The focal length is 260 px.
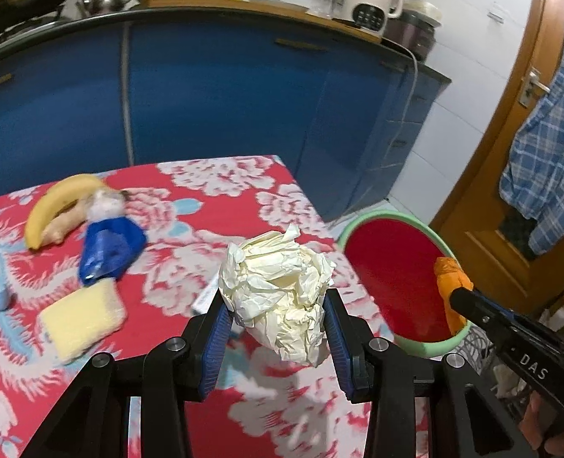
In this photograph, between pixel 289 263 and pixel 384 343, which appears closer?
pixel 384 343

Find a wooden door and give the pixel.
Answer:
[540, 64]

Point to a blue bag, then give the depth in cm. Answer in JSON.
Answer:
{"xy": [110, 246], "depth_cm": 21.8}

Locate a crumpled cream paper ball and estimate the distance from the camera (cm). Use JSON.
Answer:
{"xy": [275, 284], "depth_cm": 10.4}

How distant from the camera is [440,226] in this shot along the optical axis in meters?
1.129

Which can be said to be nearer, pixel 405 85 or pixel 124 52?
pixel 124 52

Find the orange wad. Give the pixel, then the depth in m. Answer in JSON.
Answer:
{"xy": [447, 280], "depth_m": 0.176}

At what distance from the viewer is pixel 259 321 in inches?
3.91

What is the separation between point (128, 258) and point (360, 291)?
0.253 m

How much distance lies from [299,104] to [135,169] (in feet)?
1.413

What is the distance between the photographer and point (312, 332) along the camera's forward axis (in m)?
0.103

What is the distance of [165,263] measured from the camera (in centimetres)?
25.4

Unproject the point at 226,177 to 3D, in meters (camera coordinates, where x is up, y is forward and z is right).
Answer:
(0.077, 0.380, -0.084)

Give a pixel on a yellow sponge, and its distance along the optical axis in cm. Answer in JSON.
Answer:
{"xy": [81, 320], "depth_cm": 16.7}

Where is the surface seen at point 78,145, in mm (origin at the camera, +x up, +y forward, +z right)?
(152, 353, -372)

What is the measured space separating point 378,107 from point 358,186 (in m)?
0.380

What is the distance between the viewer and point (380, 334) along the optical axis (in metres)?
0.246

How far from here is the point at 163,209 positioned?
309 millimetres

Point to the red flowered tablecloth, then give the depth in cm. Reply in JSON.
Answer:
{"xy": [201, 200], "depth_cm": 33.6}

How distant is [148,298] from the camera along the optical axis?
0.732ft

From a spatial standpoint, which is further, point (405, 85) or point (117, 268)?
point (405, 85)

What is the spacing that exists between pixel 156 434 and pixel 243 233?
27.3 centimetres

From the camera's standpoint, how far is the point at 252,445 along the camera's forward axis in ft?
0.497
